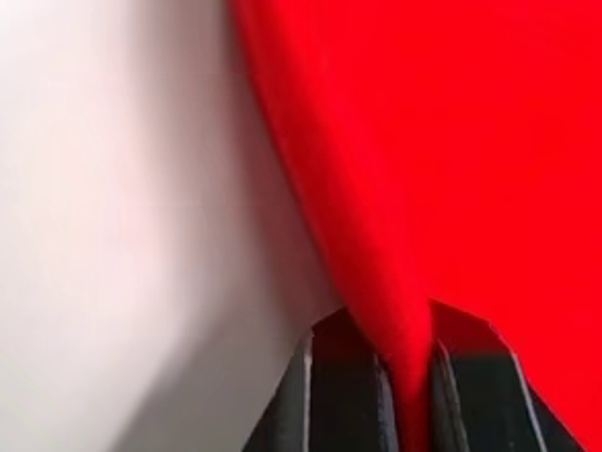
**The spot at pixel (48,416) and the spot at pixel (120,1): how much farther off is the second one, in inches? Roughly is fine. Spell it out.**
One inch.

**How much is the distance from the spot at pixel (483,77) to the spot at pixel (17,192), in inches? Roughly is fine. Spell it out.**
Three inches.

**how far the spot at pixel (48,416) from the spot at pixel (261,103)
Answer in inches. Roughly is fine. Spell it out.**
Two inches.

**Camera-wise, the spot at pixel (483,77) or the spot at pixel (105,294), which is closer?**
The spot at pixel (105,294).

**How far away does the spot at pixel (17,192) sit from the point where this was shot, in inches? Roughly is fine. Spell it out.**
Three inches.

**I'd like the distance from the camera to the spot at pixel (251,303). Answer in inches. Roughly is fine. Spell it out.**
Four inches.

